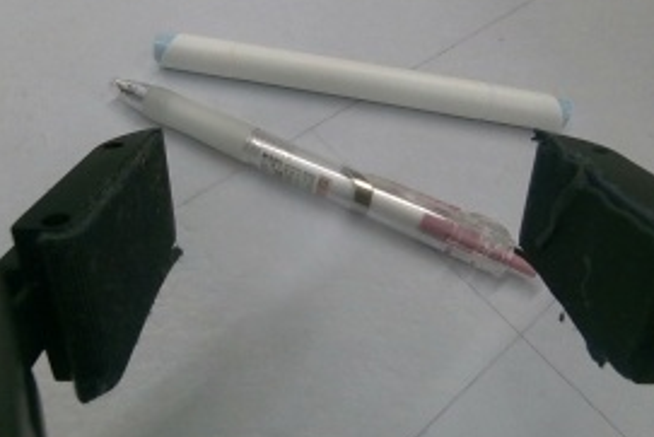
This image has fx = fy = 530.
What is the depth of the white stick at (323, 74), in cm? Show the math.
Real size ≈ 14.6 cm
Endpoints: (154, 46), (569, 116)
Size in the image = √((569 - 154)² + (116 - 46)²) = 421 px
Distance = focal length · real size / size in the image = 530 · 14.6 / 421 = 18.4 cm
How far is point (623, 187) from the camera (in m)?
0.085
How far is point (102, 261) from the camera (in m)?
0.080
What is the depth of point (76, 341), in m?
0.078
